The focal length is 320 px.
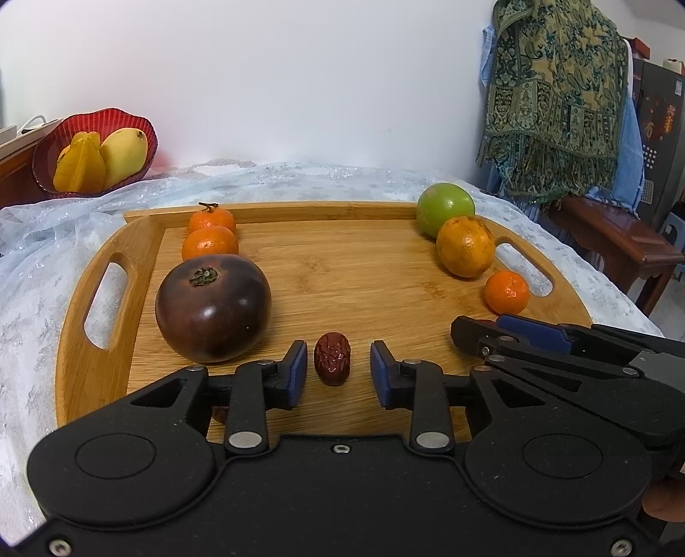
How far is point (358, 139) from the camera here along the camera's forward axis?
2.046 ft

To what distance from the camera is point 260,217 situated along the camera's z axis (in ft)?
0.951

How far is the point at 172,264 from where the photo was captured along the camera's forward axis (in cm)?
22.5

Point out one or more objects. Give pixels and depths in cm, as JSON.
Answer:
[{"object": "red date", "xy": [332, 358], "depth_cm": 15.7}, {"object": "patterned shawl", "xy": [557, 99], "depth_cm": 55.6}, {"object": "red bowl", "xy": [108, 122], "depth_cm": 39.3}, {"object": "dark purple tomato", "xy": [213, 306], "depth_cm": 14.2}, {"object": "wooden tray", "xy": [343, 274], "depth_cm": 24.3}, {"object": "green fruit", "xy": [445, 208], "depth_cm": 27.7}]

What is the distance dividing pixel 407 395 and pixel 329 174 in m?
0.432

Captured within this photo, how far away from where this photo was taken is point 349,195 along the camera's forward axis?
41.4 cm

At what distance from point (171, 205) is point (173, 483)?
0.352m

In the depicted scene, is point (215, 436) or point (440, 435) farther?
point (215, 436)

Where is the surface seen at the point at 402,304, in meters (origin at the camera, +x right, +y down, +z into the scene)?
(0.044, 0.025, 0.223)

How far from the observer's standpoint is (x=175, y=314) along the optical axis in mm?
139

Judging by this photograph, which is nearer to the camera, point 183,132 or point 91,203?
point 91,203

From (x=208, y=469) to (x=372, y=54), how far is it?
67.0 cm

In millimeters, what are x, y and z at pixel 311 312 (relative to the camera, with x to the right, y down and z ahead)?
(-19, 27, 206)

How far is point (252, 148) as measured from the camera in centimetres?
57.3

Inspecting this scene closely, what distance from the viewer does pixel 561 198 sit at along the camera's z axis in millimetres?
596

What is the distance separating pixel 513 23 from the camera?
0.484 m

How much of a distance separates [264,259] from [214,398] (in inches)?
6.46

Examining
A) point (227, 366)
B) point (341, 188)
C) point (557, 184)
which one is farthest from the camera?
point (557, 184)
